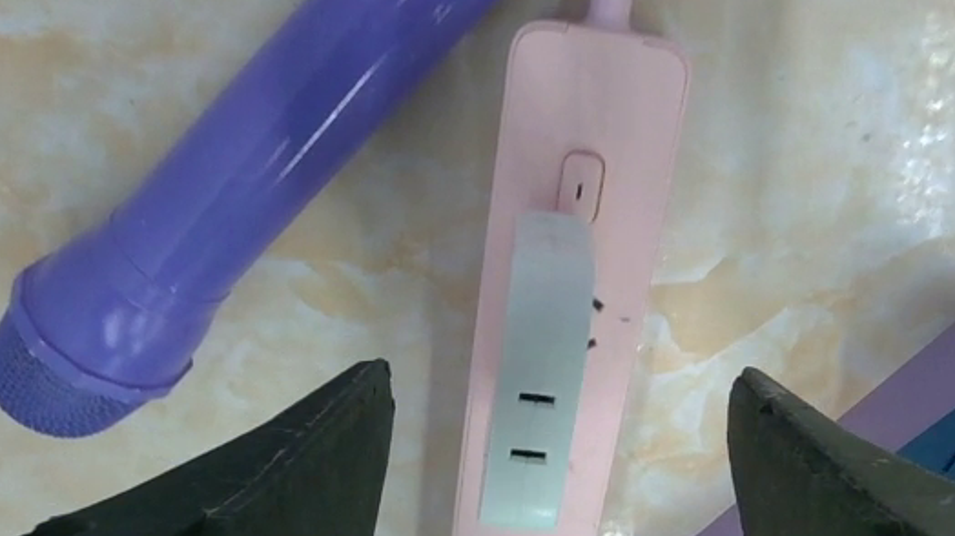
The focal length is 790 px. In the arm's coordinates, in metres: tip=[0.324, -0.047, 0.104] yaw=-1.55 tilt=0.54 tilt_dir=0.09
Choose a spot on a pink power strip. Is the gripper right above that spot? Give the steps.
Pink power strip: pixel (595, 81)
Going straight down, the gripper lands at: (552, 380)
Gap right in the image: about 0.007 m
Gap up in the image: about 0.052 m
Image right, in the arm's axes = (cos(yaw), sin(yaw)) = (cos(-1.55), sin(-1.55)) = (0.021, -1.000)
Image up, in the arm's axes = (-sin(yaw), cos(yaw)) = (1.000, 0.021)
Move = gap right * image right + gap up * image up = 0.007 * (0.021, -1.000) + 0.052 * (1.000, 0.021) = (0.052, -0.006) m
New position = tip + move = (0.324, -0.047) + (0.052, -0.006) = (0.376, -0.053) m
Length of the move = sqrt(0.052^2 + (-0.006)^2) = 0.052 m
Lined up (within 0.02 m)? 0.052 >= 0.02, so no
